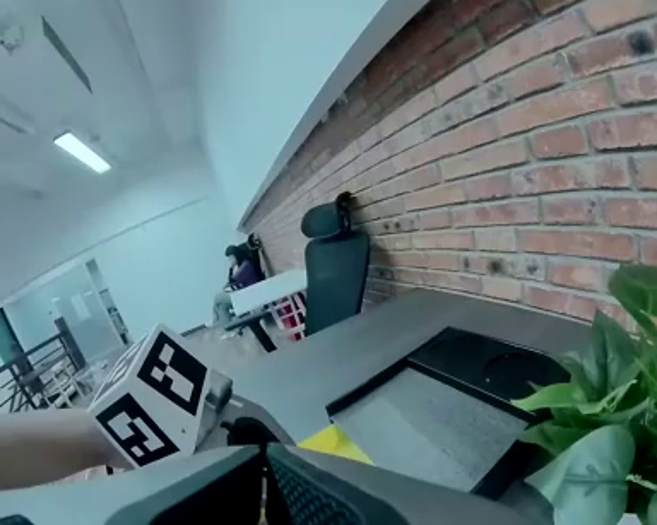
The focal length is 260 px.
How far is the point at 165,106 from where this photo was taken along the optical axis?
2.560 meters

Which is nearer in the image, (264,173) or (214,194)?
(264,173)

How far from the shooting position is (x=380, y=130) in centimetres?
77.9

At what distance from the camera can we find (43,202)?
2.582 meters

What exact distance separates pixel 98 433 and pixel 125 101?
3319 mm

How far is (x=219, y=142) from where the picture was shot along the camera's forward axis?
2.331 m

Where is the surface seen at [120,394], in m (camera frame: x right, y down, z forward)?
(-0.119, 0.073, 0.105)

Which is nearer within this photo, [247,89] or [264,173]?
[247,89]

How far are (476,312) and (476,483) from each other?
483mm

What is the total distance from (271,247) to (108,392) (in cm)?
264.0

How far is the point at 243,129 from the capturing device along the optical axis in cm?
151.5

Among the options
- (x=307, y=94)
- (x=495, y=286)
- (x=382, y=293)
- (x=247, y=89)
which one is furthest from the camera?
(x=247, y=89)

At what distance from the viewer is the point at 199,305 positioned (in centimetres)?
369.5

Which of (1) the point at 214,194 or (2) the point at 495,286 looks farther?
(1) the point at 214,194

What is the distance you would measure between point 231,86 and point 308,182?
30.17 inches

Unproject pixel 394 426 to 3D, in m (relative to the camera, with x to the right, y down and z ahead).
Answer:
(0.082, 0.179, 0.257)

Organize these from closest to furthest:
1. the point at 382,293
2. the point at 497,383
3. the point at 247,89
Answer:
1. the point at 497,383
2. the point at 382,293
3. the point at 247,89

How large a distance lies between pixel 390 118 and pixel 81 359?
4942 mm

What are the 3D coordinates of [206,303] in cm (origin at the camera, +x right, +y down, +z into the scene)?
(-192.0, 60.9, 373.9)

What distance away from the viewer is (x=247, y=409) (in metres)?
0.209

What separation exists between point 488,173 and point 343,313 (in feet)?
2.139

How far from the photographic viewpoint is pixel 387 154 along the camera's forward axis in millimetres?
795

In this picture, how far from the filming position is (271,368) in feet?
1.943
